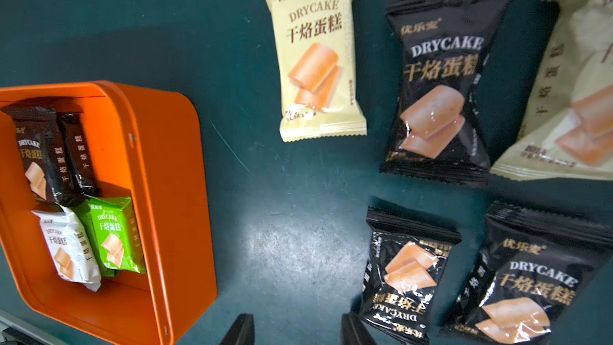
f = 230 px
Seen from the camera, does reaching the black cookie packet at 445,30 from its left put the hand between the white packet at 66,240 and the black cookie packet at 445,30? yes
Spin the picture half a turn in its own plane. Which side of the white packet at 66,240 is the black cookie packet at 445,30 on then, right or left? left
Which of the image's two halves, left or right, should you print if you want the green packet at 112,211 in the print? left
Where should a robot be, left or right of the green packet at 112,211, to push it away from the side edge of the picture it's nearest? left
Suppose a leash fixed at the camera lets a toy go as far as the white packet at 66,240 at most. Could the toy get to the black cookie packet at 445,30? yes
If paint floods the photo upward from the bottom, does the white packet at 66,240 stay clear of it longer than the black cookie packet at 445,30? no
